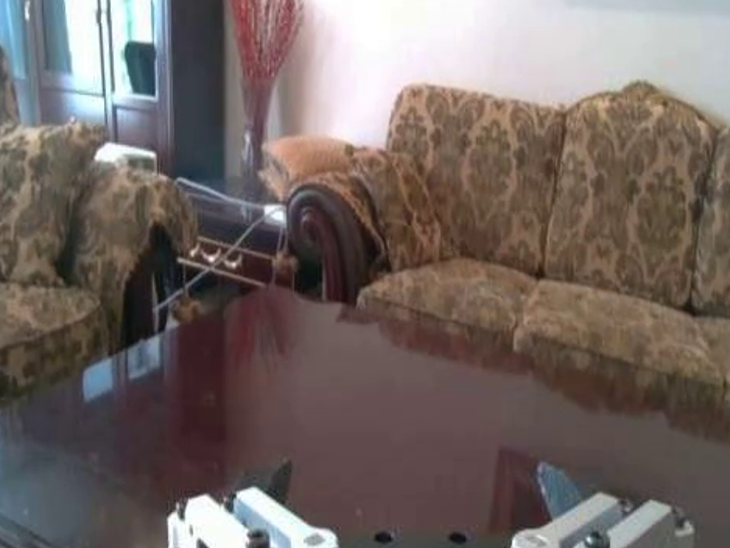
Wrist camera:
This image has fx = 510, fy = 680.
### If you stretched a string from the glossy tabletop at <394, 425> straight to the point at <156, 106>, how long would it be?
235.8 centimeters

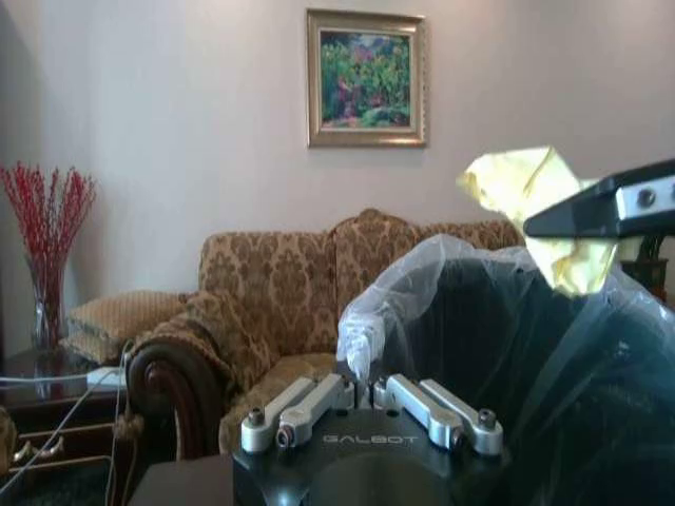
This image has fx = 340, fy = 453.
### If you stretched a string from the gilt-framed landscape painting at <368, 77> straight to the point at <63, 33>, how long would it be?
183.0 centimeters

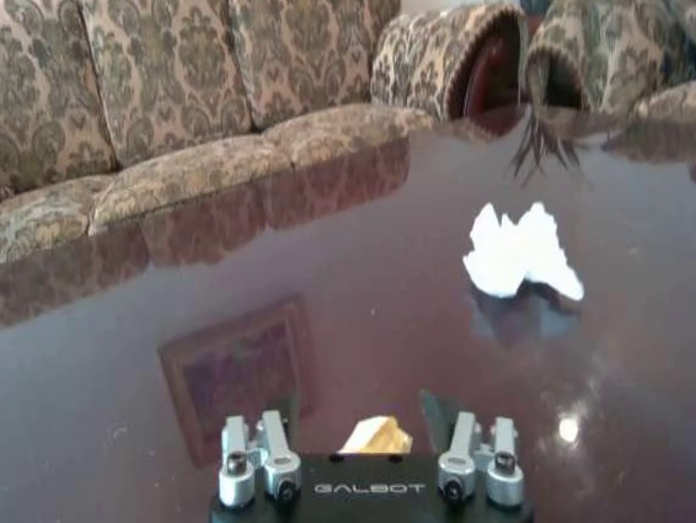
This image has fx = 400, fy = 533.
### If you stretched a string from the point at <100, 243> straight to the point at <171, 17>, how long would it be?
112.6 centimeters

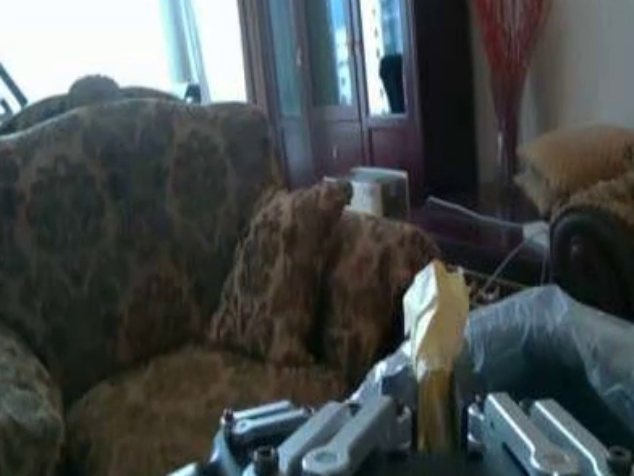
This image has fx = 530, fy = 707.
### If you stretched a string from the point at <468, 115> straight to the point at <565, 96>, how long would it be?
55.7 centimeters

